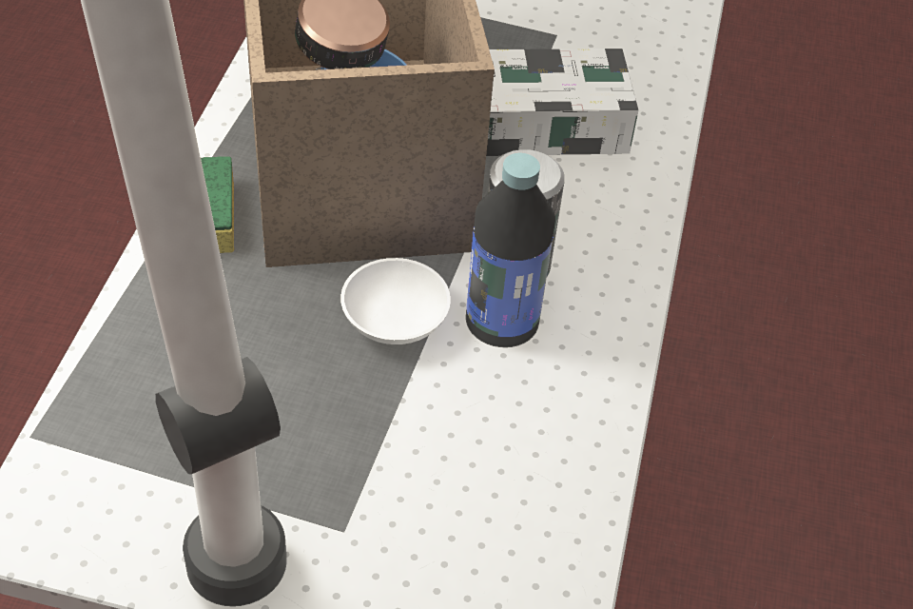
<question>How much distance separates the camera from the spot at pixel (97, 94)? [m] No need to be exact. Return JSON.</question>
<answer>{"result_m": 2.5}</answer>
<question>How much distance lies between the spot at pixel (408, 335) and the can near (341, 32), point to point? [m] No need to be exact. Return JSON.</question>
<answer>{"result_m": 0.3}</answer>
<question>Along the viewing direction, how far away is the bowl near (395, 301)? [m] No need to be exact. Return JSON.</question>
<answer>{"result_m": 1.2}</answer>
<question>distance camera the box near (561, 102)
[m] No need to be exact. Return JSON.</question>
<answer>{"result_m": 1.3}</answer>
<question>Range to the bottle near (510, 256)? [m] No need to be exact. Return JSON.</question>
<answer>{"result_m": 1.1}</answer>
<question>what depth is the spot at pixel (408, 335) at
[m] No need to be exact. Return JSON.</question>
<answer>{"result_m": 1.2}</answer>
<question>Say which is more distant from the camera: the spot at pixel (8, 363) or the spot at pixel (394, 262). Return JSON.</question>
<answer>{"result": "spot at pixel (8, 363)"}</answer>
